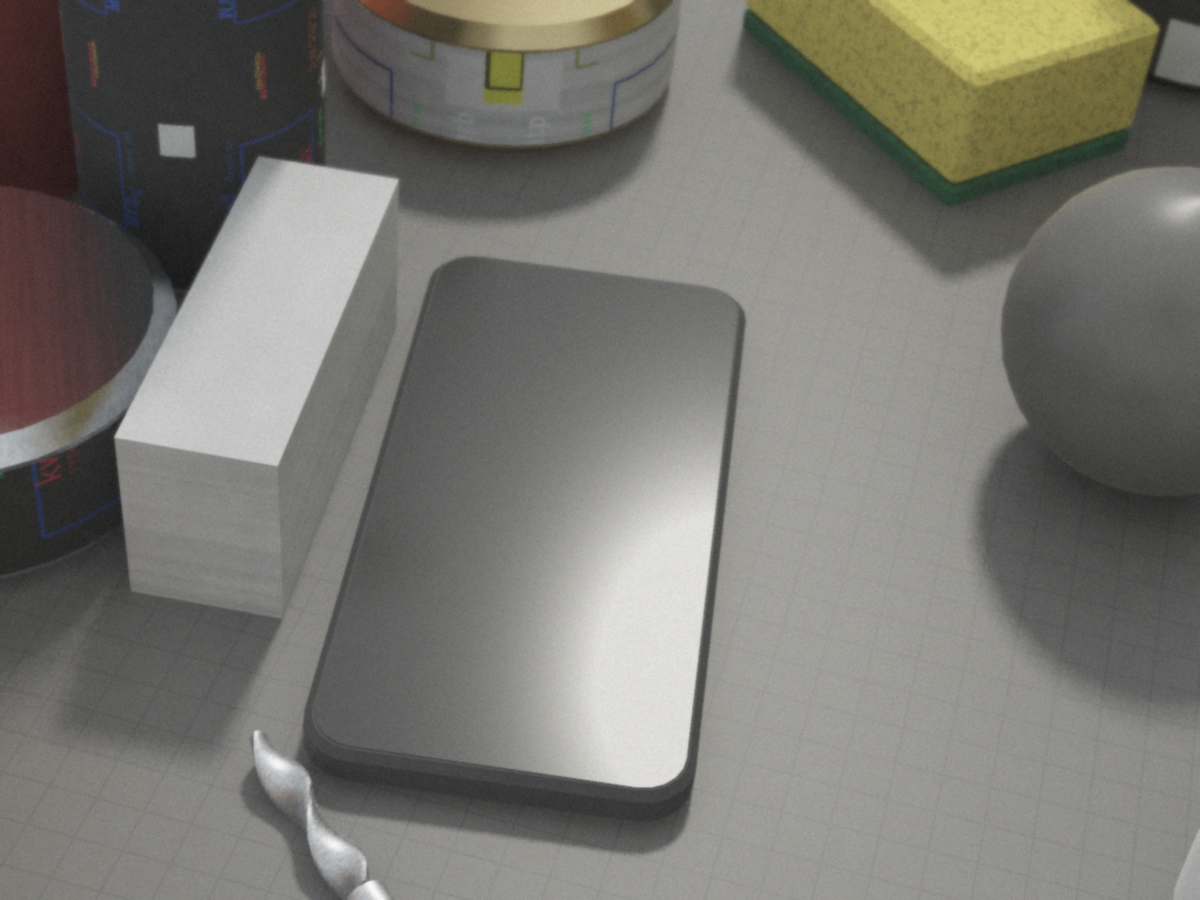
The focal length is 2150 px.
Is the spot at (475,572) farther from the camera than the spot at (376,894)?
yes
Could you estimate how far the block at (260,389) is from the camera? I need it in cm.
Depth: 38.5 cm.
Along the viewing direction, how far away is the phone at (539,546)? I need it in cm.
About 40.4 cm.
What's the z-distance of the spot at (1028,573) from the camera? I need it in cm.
About 42.0 cm from the camera.
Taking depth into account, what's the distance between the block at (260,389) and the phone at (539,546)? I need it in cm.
Around 6.0 cm, point to point.
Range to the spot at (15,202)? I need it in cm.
Estimated at 42.5 cm.
